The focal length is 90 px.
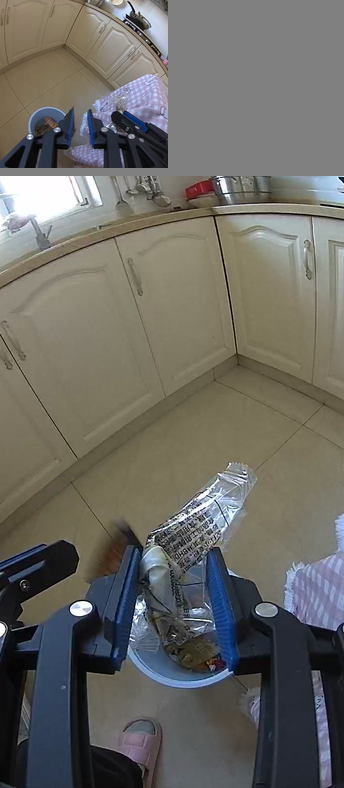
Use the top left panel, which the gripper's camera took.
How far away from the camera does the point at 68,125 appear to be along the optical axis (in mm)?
84

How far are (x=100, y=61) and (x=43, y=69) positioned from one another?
702mm

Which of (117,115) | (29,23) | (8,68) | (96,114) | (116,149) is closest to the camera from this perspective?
(116,149)

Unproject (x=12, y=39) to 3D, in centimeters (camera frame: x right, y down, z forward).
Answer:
(-60.8, -40.0, 51.1)

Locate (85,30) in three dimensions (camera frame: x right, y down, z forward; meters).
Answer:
(0.026, -0.685, 0.992)

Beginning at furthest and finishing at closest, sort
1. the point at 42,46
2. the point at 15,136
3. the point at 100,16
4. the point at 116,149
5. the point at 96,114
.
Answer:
the point at 42,46 > the point at 100,16 > the point at 15,136 > the point at 96,114 > the point at 116,149

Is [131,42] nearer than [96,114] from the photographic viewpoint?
No

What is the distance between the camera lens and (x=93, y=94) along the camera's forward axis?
41.96 inches

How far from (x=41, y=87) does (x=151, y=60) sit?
3.858 ft

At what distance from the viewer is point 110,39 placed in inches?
35.00

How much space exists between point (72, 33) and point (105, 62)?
1.997ft

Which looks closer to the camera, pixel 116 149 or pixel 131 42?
pixel 116 149

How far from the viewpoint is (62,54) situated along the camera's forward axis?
1222 mm

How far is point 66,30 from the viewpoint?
3.399 ft

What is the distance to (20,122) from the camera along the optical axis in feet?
1.766

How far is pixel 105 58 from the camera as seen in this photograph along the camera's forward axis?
1046mm

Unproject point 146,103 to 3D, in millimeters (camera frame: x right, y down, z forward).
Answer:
(201, 58, 232)

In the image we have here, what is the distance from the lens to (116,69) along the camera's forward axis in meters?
1.035

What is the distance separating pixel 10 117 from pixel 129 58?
1.295 m

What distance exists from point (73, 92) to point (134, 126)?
2.839 ft

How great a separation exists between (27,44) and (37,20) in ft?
0.911

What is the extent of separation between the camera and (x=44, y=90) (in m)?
0.810

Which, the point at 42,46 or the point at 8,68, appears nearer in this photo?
the point at 8,68
